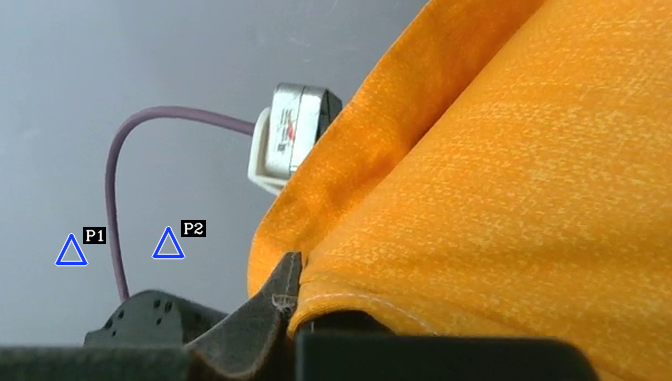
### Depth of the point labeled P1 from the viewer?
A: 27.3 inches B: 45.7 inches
A

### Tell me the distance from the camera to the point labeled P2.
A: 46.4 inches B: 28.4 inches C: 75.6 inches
B

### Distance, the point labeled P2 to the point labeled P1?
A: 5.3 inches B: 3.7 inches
A

